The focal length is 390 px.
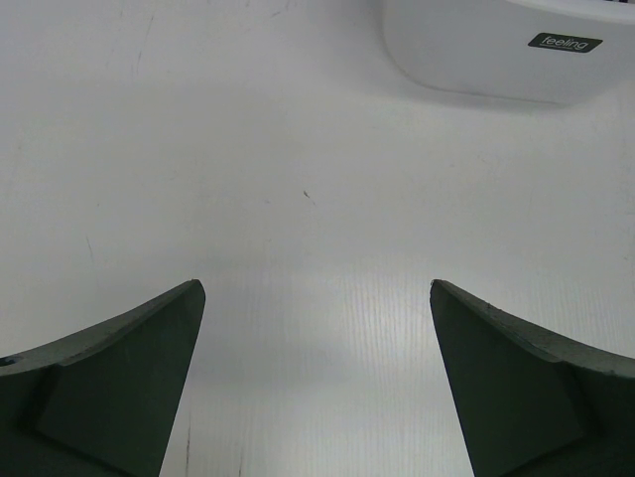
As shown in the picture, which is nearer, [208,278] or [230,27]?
[208,278]

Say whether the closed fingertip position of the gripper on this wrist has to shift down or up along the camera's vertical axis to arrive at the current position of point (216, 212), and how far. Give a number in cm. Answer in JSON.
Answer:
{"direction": "up", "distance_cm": 4.5}

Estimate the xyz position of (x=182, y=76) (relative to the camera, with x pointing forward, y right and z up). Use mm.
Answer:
(348, -124, 152)

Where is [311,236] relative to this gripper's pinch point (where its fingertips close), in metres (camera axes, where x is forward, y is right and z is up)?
(0.182, -0.006, 0.025)

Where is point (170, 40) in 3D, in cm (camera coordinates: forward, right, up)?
(35.3, -13.7, 18.7)

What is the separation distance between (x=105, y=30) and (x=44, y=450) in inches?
15.52

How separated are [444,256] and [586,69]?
0.180 m

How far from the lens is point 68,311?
1.018 ft

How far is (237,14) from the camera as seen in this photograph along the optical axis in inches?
14.20

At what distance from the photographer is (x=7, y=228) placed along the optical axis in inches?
12.51

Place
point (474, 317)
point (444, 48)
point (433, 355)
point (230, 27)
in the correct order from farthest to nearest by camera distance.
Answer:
1. point (230, 27)
2. point (433, 355)
3. point (444, 48)
4. point (474, 317)

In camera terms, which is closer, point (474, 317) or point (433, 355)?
point (474, 317)

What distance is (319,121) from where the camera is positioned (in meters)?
0.348

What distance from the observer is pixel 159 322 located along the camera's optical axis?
11.1 centimetres

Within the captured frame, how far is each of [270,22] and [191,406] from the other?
1.129ft

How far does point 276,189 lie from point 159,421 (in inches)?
9.71

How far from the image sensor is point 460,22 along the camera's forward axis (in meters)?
0.257

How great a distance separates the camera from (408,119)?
0.354 m

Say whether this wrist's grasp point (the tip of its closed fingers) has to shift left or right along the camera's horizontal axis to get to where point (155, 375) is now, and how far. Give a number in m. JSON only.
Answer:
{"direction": "left", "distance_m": 0.044}

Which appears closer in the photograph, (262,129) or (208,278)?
(208,278)

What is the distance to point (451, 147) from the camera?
0.352 metres

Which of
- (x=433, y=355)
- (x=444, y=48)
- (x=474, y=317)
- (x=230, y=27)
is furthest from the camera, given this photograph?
(x=230, y=27)

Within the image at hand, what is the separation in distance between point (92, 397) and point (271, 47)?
35.1 cm

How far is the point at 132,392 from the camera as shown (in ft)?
0.312

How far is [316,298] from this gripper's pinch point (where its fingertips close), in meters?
0.176

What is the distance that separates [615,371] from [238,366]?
0.283 metres

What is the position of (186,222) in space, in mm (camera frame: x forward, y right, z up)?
(327, -113, 19)
